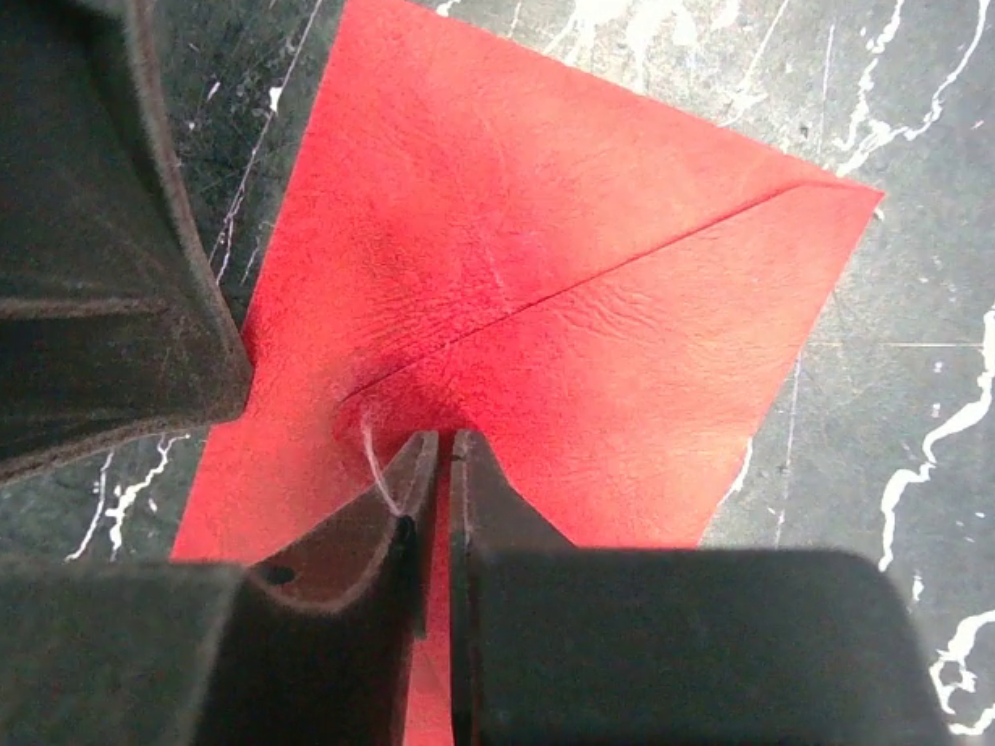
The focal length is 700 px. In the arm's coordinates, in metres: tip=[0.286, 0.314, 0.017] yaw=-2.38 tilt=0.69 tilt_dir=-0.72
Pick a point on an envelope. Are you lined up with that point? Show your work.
Envelope: at (555, 259)
Spot straight below the gripper: (443, 443)
Error right in the image ≈ 0.024 m
Error up in the image ≈ 0.038 m
Image right, in the arm's axes = (cos(yaw), sin(yaw)) = (cos(-2.38), sin(-2.38)) = (-0.724, -0.690)
Image up, in the arm's axes = (-sin(yaw), cos(yaw)) = (0.690, -0.724)
Move = error right × image right + error up × image up = 0.024 × (-0.724, -0.690) + 0.038 × (0.690, -0.724) = (0.009, -0.044) m
Target = tip + move = (0.286, 0.314) + (0.009, -0.044) = (0.295, 0.270) m
Distance to move = √(0.009² + (-0.044)²) = 0.045 m
Lined up (within 0.02 m)? 0.045 ≥ 0.02, so no
